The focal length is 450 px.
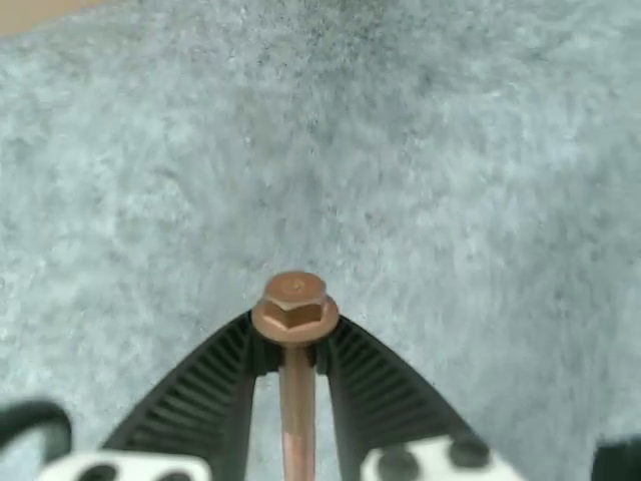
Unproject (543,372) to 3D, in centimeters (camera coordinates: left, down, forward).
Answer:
(-13.6, 7.9, 27.5)

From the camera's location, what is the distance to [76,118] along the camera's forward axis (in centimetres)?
21.0

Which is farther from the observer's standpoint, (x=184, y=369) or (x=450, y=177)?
(x=450, y=177)

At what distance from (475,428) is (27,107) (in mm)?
295

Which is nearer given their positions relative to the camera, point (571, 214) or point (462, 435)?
point (462, 435)

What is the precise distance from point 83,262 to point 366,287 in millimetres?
144

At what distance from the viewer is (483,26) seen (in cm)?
22.9

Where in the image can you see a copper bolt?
[297, 312]

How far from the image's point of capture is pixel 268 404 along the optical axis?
0.827 feet

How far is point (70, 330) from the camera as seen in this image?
0.748 feet

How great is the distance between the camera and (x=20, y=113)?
0.207 meters

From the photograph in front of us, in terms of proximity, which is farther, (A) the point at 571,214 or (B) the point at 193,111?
(A) the point at 571,214

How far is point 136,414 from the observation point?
84 millimetres

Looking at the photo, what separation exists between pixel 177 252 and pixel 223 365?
13.9cm

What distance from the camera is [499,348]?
0.267 metres

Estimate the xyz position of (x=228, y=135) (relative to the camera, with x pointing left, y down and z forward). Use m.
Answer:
(0.044, -0.052, 0.221)

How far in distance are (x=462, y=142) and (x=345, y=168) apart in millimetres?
64

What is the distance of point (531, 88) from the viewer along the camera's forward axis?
239 millimetres
